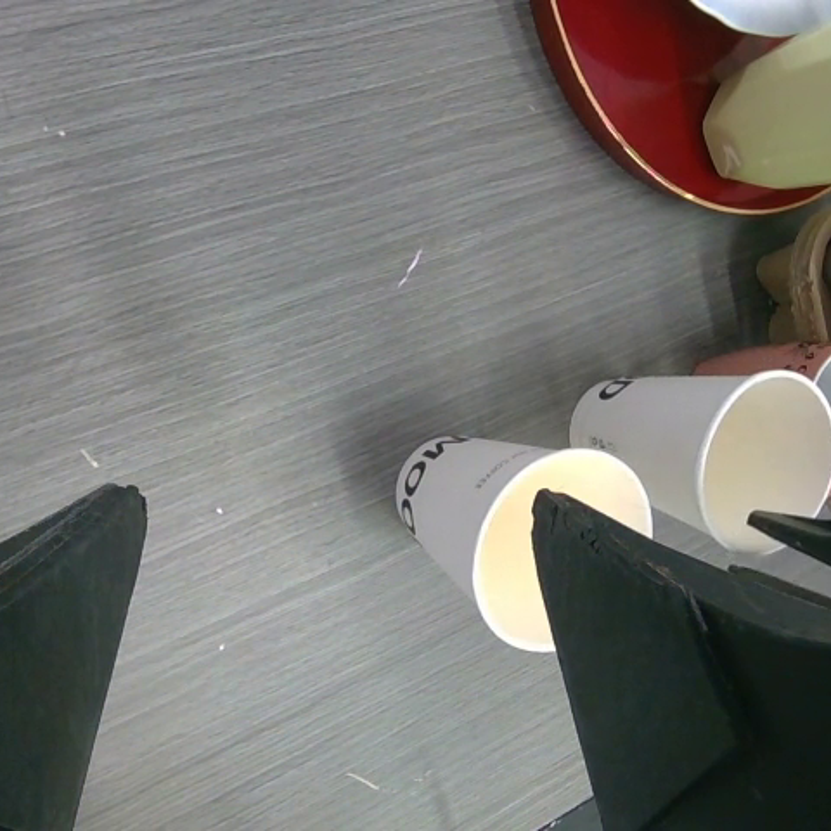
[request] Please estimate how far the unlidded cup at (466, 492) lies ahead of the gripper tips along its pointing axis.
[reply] 8.0 cm from the fingertips.
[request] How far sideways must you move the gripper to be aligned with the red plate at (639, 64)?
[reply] Should be 17.1 cm right.
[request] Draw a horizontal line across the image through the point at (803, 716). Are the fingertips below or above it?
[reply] The fingertips appear above the point at (803, 716) in the image.
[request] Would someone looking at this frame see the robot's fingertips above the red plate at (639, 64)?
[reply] No.
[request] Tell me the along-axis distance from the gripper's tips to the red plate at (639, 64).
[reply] 31.8 cm more.
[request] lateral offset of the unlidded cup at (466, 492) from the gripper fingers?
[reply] From here, 5.3 cm right.
